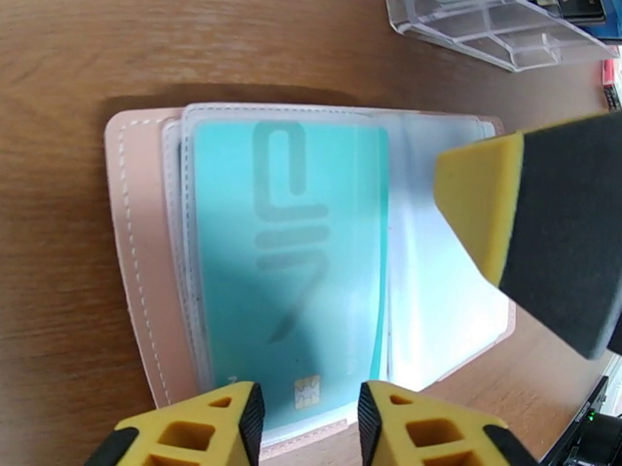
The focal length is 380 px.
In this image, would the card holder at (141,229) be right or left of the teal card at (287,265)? Left
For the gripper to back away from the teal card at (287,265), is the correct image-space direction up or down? Down
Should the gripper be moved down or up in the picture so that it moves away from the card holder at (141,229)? Down
